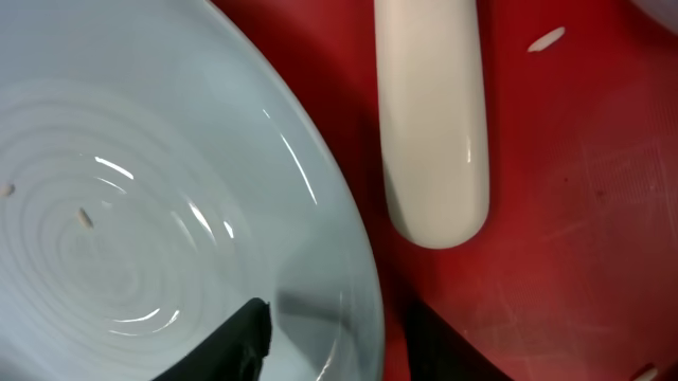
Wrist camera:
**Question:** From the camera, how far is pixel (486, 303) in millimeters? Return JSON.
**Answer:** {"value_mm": 90}

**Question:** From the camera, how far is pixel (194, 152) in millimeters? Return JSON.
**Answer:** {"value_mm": 93}

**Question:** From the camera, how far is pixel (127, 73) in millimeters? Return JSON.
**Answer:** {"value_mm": 89}

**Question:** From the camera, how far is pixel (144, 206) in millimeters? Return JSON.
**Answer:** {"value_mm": 102}

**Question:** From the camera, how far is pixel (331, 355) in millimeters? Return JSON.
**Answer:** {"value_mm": 103}

